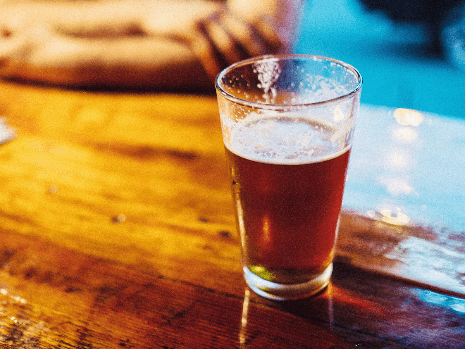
- length the glass base please
Tell me briefly.
- Around 5.2 centimetres, longest side.
- Which of these is bigger in the real scene: the glass rim or the pint glass? Tell me briefly.
- The pint glass, at its longest.
- Out of the glass base and the glass rim, which is closer in? Tell me briefly.
- The glass rim is the nearer one.
- will need to grip the pint glass, how wide is it
Tell me briefly.
- The pint glass: about 7.4 centimetres.
